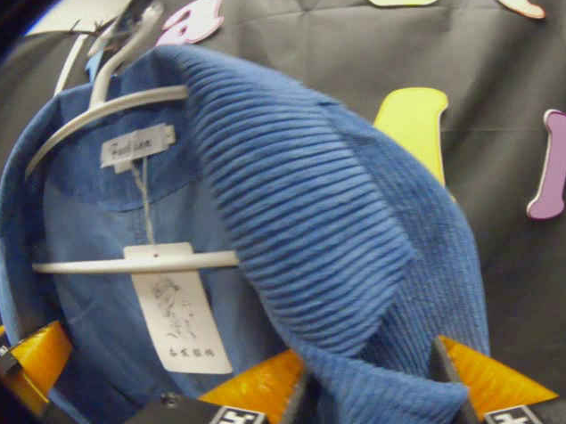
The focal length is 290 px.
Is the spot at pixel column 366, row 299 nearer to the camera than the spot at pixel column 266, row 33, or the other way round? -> the spot at pixel column 366, row 299
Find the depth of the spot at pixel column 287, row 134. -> 86mm
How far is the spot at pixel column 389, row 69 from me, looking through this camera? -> 481mm
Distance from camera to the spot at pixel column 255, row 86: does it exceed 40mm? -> yes
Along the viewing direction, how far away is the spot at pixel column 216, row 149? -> 87mm
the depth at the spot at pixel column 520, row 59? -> 386mm
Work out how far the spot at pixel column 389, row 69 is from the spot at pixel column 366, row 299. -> 563mm
